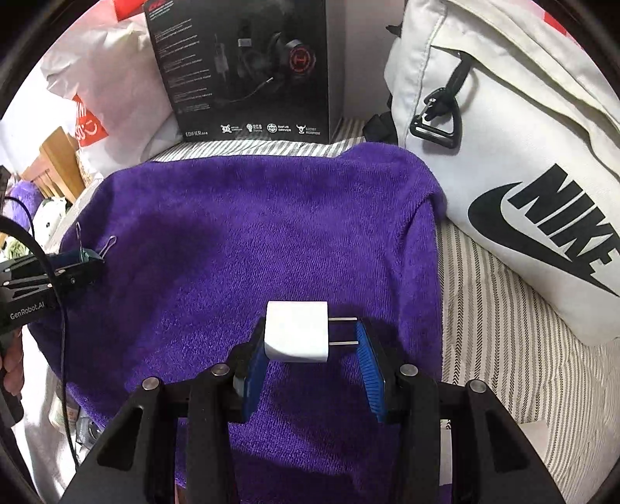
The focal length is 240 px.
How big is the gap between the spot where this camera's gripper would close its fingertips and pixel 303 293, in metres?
0.02

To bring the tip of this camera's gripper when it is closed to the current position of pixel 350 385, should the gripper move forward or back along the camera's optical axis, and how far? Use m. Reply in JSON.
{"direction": "back", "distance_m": 0.019}

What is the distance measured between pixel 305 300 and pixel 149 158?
318mm

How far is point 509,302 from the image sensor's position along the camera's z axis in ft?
0.43

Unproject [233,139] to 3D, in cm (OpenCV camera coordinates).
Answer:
(-10.2, -15.5, 25.8)

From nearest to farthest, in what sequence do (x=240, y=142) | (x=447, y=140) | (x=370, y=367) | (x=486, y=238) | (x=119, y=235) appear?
(x=370, y=367) < (x=447, y=140) < (x=486, y=238) < (x=119, y=235) < (x=240, y=142)

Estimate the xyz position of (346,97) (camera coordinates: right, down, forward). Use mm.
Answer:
(42, -221, 260)

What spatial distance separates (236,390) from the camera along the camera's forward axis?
0.07 meters

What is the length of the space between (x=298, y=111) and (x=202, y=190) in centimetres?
12.7

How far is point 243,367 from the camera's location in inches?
2.96

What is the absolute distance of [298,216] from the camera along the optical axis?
172 millimetres

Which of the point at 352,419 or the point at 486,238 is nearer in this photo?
the point at 352,419

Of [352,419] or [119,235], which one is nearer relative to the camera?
[352,419]

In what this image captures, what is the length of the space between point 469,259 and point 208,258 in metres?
0.19

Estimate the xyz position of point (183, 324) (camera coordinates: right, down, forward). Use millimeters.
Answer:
(-84, 39, 131)

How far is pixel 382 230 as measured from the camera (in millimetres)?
154

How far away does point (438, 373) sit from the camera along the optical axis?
0.272 ft

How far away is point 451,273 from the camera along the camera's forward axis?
0.484 ft

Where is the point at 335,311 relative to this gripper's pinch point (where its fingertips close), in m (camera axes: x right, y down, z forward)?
(0.010, -0.009, 0.004)

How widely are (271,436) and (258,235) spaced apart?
12.9cm

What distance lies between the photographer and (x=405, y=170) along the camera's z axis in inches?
5.58

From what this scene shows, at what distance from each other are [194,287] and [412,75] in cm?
20.8

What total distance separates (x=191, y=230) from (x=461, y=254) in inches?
8.29

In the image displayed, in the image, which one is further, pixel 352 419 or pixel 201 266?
pixel 201 266

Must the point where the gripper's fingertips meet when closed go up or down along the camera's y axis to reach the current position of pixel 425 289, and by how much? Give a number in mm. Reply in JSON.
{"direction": "up", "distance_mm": 24}

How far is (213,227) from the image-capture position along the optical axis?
0.17 m

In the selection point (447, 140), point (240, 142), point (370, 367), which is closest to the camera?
point (370, 367)
